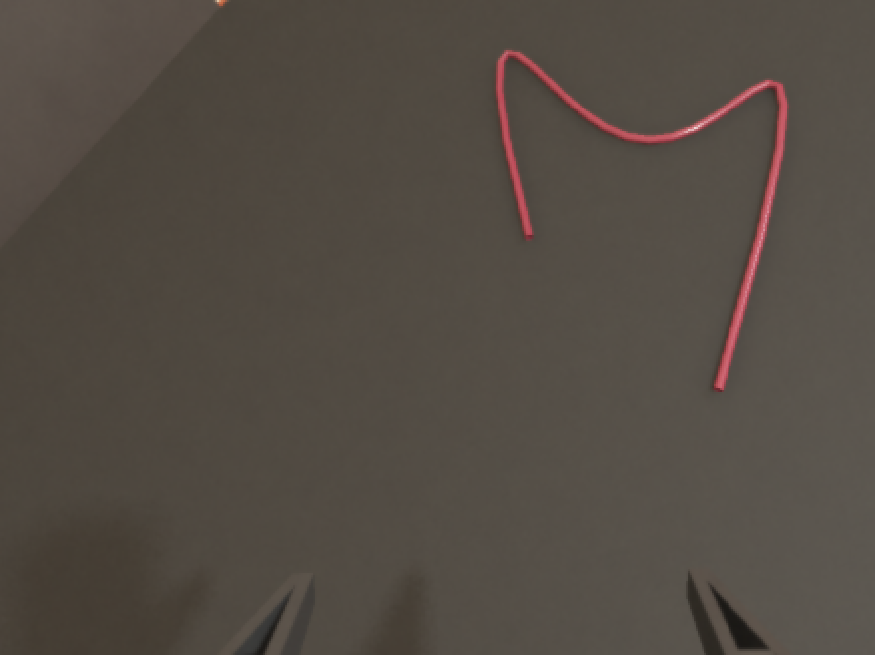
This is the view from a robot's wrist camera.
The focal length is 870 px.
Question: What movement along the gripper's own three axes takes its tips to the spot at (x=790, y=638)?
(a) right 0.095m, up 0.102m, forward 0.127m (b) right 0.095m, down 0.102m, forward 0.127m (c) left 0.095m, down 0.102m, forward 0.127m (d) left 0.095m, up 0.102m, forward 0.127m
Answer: (b)

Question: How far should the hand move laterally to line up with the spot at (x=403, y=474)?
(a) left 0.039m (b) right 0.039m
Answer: (a)

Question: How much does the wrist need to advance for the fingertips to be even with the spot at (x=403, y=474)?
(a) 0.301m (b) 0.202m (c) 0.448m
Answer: (b)

